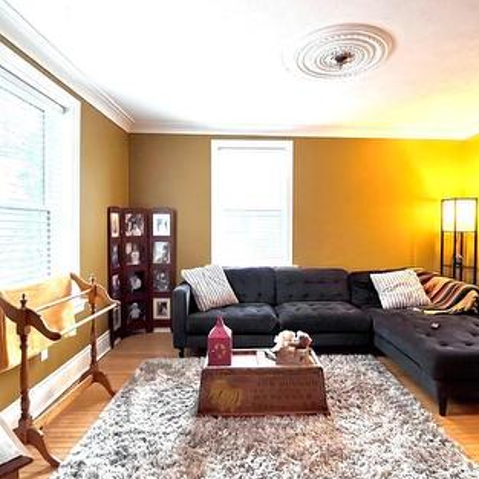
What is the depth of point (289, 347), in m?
2.480
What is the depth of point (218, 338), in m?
2.430
